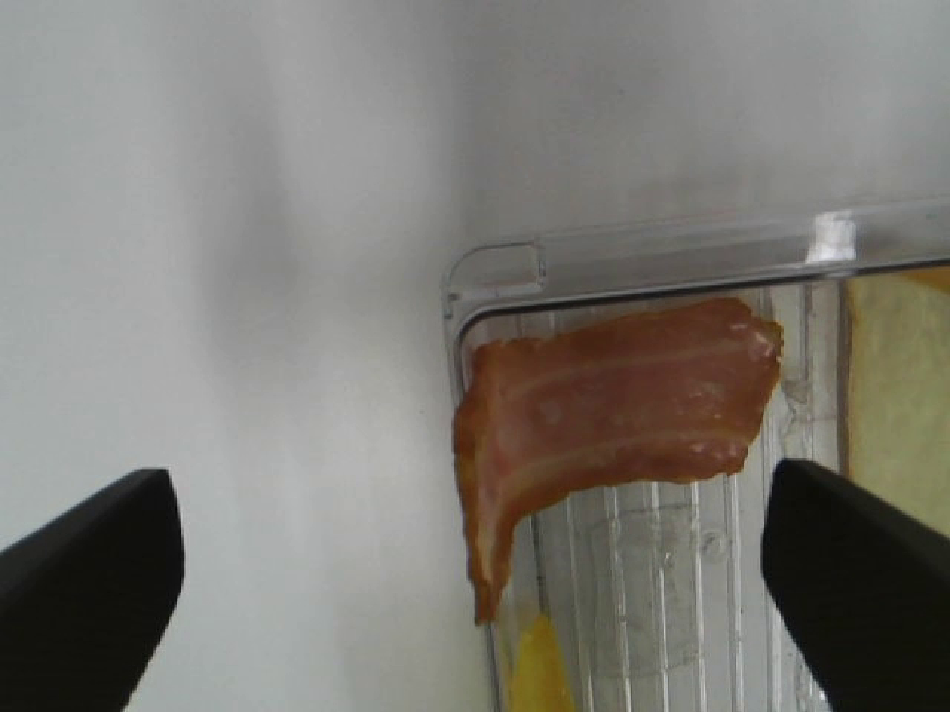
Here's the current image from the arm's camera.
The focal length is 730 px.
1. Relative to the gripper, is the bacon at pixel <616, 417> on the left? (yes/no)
no
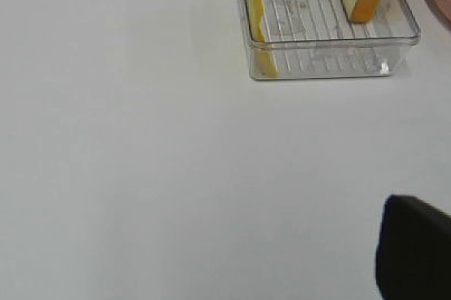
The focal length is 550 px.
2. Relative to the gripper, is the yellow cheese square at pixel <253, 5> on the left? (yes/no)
no
